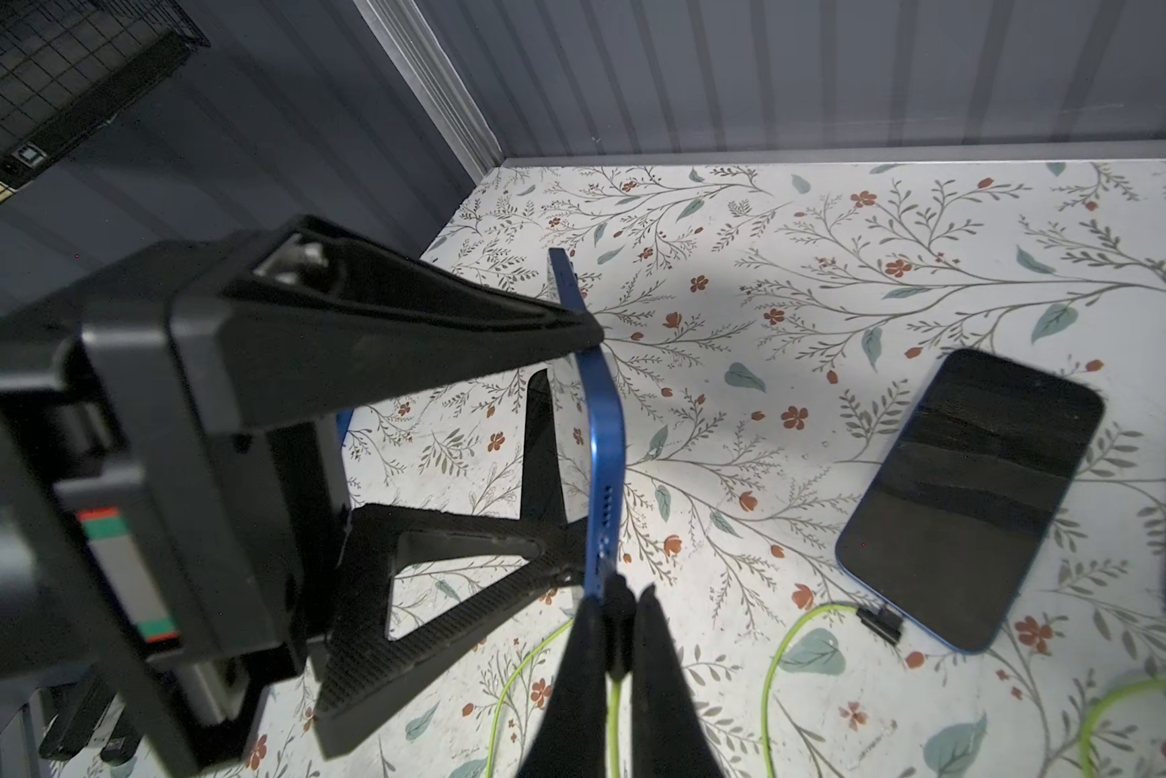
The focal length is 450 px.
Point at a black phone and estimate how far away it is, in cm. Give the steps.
Location: (943, 532)
Endpoints: (904, 614), (1024, 366)
Apparent size = √((1024 - 904)² + (614 - 366)²) = 276 px
True size ≈ 14.7 cm
Depth = focal length × true size / apparent size = 450 × 14.7 / 276 = 24.0 cm
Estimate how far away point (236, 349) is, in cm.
6.5
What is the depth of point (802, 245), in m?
0.369
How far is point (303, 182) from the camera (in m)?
0.528
